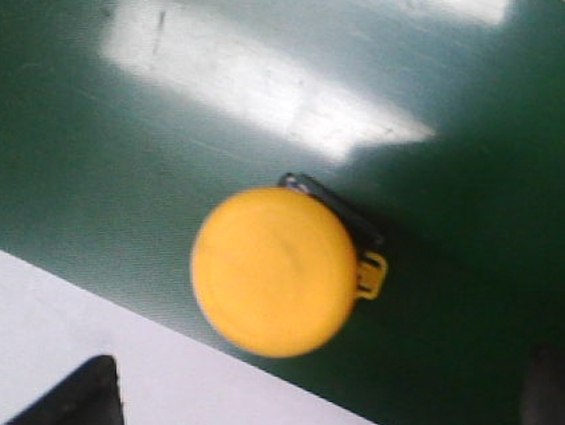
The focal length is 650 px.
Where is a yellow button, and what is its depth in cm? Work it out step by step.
Location: (275, 256)
Edge pixels: (192, 272), (356, 272)
Apparent size = 356 - 192 = 164 px
Actual size: about 4.1 cm
Distance = focal length * actual size / apparent size = 650 * 4.1 / 164 = 16.2 cm
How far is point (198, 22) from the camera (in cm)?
21.8
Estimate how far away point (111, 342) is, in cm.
30.2
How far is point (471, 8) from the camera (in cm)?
20.5
